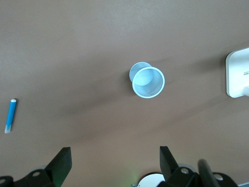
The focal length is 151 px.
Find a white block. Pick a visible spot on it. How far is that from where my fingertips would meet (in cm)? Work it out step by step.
Where the fingertips would meet: at (115, 149), depth ~ 16.4 cm
White block: at (238, 74), depth ~ 51.2 cm
Ahead = object depth - fingertip depth = 51.2 - 16.4 = 34.8 cm
Right of the fingertips ~ 39.8 cm
Down from the fingertips ~ -12.8 cm
Total distance = sqrt(ahead**2 + right**2 + down**2) = sqrt(34.8**2 + 39.8**2 + (-12.8)**2) = 54.4 cm
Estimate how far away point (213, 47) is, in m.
0.489
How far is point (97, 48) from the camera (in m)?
0.459
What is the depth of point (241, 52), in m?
0.490
